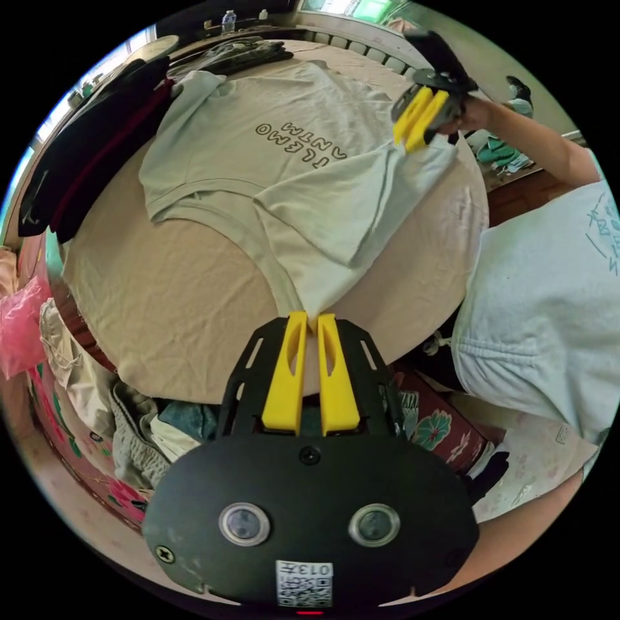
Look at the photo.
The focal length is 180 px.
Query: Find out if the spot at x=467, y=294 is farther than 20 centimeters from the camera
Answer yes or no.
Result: yes
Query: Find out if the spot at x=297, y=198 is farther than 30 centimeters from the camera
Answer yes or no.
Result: no
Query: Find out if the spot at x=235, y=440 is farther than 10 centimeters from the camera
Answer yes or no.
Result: no
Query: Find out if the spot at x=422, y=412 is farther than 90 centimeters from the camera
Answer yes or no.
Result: no
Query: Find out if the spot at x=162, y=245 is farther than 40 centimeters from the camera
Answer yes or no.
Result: no
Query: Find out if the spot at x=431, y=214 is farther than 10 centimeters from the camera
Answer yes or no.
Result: yes
